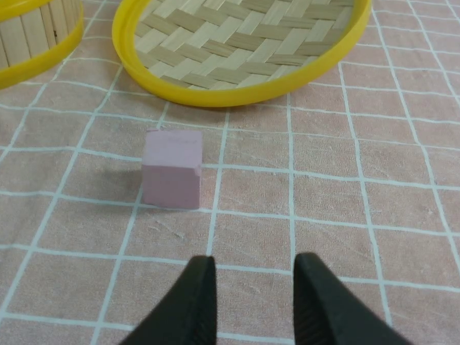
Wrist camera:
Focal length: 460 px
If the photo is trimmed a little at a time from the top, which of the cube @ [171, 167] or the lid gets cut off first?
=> the lid
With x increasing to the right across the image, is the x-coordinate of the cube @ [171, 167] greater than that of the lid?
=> no
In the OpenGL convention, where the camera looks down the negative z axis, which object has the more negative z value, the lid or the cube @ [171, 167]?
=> the lid
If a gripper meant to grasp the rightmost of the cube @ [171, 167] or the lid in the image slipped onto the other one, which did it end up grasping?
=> the cube
